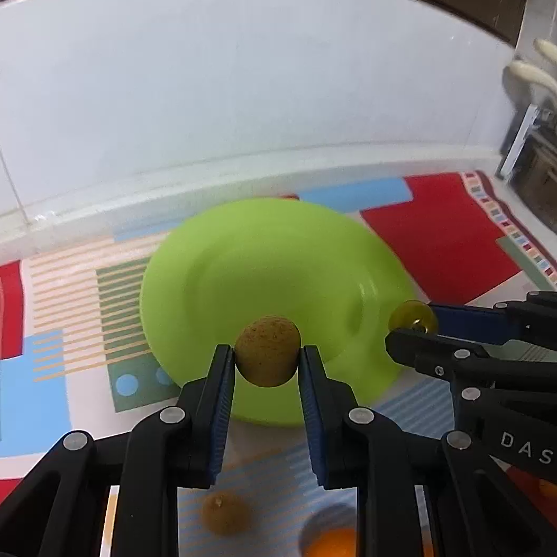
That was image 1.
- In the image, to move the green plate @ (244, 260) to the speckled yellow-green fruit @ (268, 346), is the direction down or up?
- down
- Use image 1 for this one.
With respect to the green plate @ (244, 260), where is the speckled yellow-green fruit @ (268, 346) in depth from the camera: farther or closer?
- closer
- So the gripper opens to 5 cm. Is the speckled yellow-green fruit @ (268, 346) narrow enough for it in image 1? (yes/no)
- yes
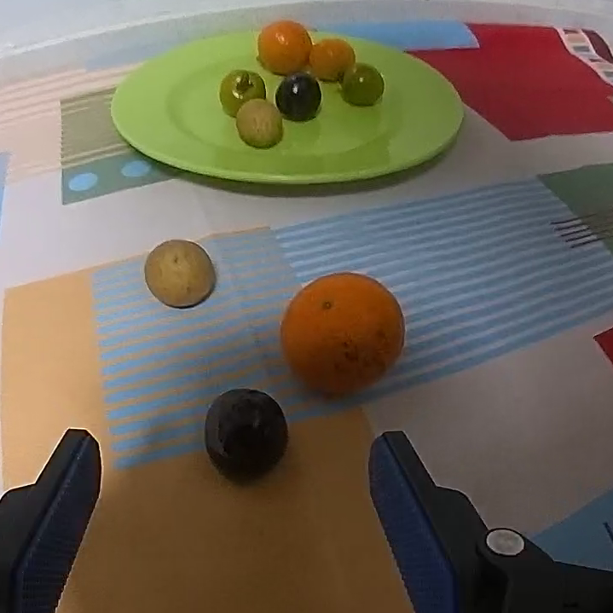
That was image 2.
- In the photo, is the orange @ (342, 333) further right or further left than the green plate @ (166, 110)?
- right
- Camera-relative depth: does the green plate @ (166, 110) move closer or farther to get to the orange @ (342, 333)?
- closer
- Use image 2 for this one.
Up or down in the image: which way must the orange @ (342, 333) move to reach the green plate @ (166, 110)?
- up
